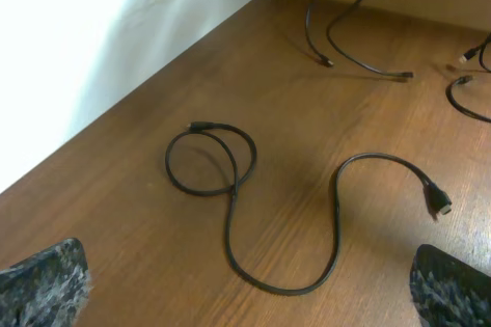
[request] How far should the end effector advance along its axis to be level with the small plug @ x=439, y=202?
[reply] 30.6 cm.
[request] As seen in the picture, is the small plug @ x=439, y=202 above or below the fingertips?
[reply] Above.
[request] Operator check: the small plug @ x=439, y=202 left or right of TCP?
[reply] Right.
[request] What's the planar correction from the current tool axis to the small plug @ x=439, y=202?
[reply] Right by 25.4 cm, down by 20.7 cm.
